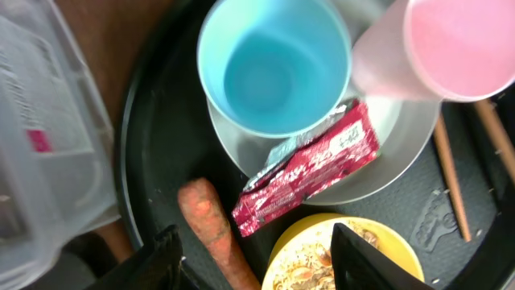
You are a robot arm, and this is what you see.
In this image, the closer of the red wrapper and the blue cup to the gripper's fingertips is the red wrapper.
Taking the yellow bowl seen at column 396, row 249 as reference, the red wrapper appears on the left side in the photo.
The vertical direction in the image that takes the gripper toward the yellow bowl seen at column 396, row 249 is down.
